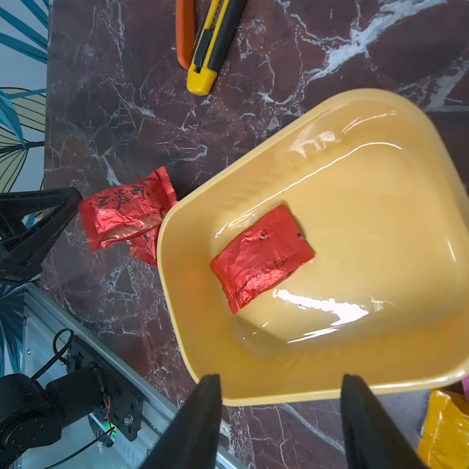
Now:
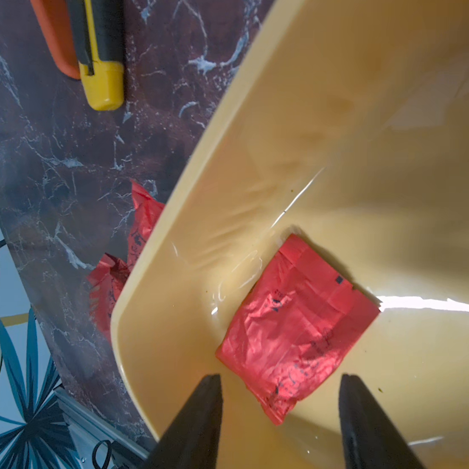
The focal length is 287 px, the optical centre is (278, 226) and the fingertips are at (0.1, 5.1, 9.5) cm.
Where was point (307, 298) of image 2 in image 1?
[279, 239]
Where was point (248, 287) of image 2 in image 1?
[245, 228]
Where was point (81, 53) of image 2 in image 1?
[197, 58]
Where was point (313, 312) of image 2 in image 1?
[280, 246]
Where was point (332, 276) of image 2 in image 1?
[295, 232]
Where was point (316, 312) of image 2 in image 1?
[281, 247]
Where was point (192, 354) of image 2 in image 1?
[193, 261]
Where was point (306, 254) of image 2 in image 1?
[286, 217]
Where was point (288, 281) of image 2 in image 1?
[272, 227]
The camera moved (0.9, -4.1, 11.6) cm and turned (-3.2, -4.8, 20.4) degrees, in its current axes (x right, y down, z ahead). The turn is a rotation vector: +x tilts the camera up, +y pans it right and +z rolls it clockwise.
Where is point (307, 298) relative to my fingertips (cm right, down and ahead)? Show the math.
Same point in image 1: (279, 239)
Lens distortion: small
With the camera's turn undone = (279, 239) rotated by (3.2, 4.8, -20.4) degrees = (304, 218)
Parallax in y = 218 - 298 = -80 px
Pixels from centre = 218 - 226 = -8 px
Depth = (focal length * move down - pixels from centre * move ahead) / parallax = (287 * (-4.1) - (-8) * 11.6) / (-80) = (-1176.7 - (-92.8)) / (-80) = -1083.9 / (-80) = 13.5 cm
Right of the camera ~ 1.4 cm
Down from the camera ~ 3.2 cm
From the fingertips = (right, down, depth) - fingertips = (1.4, 3.2, 13.5) - (0.1, 5.1, 9.5) = (1.3, -1.9, 4.0) cm
Between the fingers? no
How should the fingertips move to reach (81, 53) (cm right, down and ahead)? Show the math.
Same point in image 1: (197, 58)
Lens distortion: small, but non-square pixels can throw off triangulation
Depth by eye ~ 17.3 cm
Right of the camera ~ -11.9 cm
Down from the camera ~ -9.7 cm
From the fingertips = (right, down, depth) - fingertips = (-11.9, -9.7, 17.3) - (0.1, 5.1, 9.5) = (-12.0, -14.8, 7.8) cm
Between the fingers? no
